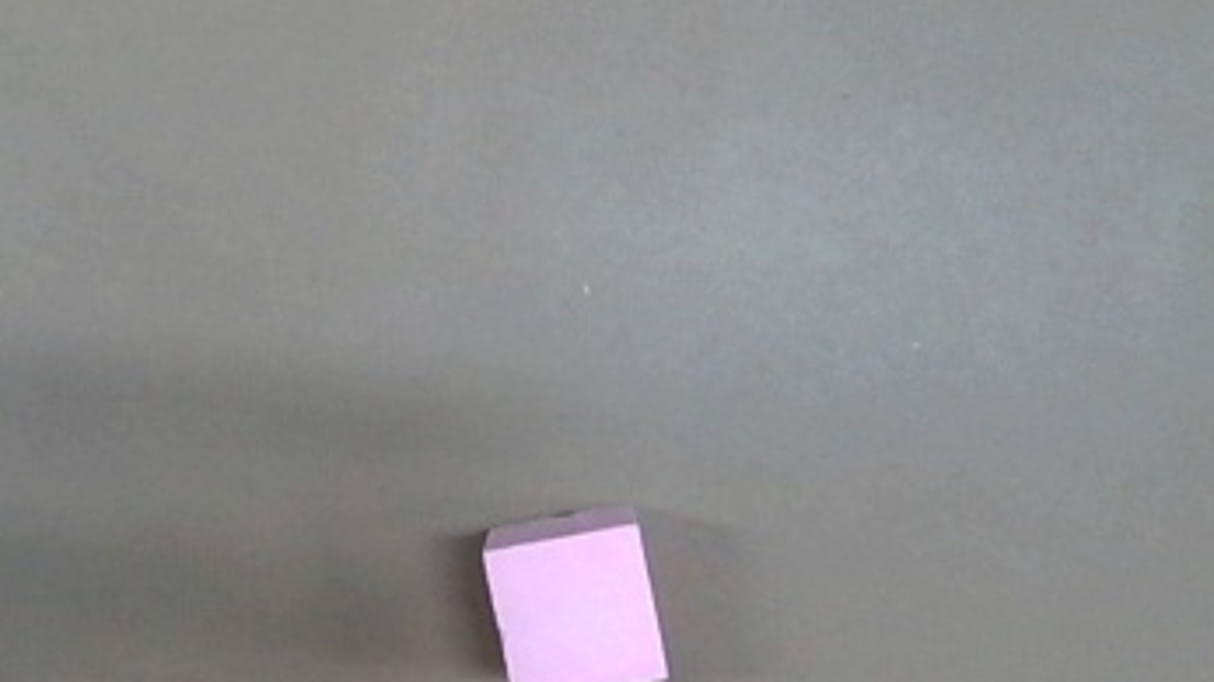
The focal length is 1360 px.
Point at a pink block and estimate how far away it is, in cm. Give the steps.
Location: (572, 582)
Endpoints: (499, 620), (654, 590)
Size in the image = √((654 − 499)² + (620 − 590)²) = 158 px
Physical size ≈ 5.9 cm
Depth = focal length × physical size / size in the image = 1360 × 5.9 / 158 = 50.8 cm
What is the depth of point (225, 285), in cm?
55.8
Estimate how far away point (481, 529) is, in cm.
56.4
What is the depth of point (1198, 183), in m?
0.542
